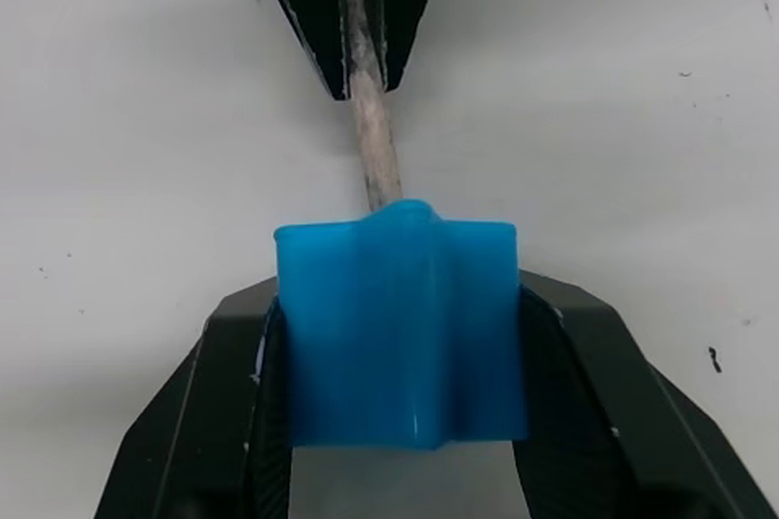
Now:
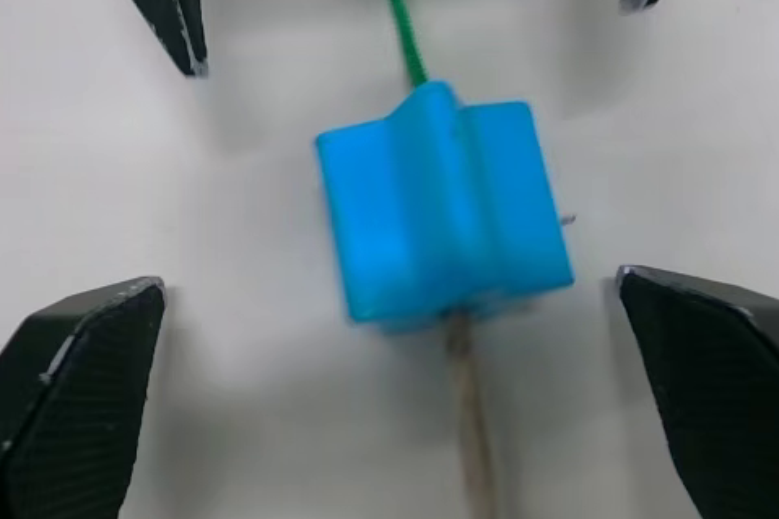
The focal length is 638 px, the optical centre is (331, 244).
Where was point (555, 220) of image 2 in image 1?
moved
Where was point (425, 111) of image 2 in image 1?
moved
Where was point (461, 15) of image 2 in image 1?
hidden
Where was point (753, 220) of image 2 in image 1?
[675, 333]
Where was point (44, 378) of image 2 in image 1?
on the gripper
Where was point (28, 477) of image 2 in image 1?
on the gripper
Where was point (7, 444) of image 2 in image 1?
on the gripper
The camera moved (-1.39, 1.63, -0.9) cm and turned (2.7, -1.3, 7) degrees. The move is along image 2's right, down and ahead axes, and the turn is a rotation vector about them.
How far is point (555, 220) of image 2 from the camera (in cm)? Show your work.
Same point in image 1: it moved, so can't triangulate
Estimated depth ≈ 9.0 cm
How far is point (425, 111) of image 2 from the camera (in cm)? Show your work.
Same point in image 1: it moved, so can't triangulate
Estimated depth ≈ 8.9 cm
